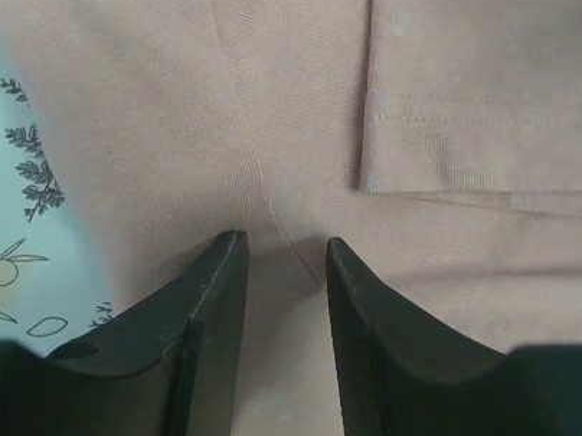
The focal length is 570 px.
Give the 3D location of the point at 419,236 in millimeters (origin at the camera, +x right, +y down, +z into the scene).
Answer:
(36, 5, 160)

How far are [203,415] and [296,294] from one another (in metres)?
0.068

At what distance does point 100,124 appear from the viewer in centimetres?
12.9

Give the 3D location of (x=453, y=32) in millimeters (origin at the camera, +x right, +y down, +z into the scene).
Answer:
(44, -51, 151)

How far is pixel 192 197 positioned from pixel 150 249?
1.6 cm

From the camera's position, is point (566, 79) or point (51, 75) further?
point (566, 79)

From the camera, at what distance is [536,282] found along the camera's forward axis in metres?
0.172

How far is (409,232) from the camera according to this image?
15.9cm

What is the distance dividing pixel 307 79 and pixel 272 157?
2.2 cm

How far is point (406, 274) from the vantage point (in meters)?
0.161

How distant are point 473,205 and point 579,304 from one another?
54 millimetres

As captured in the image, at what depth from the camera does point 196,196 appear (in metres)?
0.137

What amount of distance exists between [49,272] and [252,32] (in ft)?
0.254

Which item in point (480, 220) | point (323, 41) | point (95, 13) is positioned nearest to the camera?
point (95, 13)

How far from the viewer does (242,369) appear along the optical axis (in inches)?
5.99

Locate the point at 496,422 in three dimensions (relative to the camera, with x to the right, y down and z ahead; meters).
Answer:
(0.014, 0.013, 0.038)

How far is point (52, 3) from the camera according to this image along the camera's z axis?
12.0 centimetres

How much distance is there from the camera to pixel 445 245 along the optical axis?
0.533ft

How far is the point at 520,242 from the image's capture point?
170mm

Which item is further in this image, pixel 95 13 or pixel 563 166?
pixel 563 166

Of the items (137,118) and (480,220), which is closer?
(137,118)

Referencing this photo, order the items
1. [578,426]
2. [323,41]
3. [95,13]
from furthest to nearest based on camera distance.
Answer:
1. [323,41]
2. [95,13]
3. [578,426]

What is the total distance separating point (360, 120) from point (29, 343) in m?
0.101
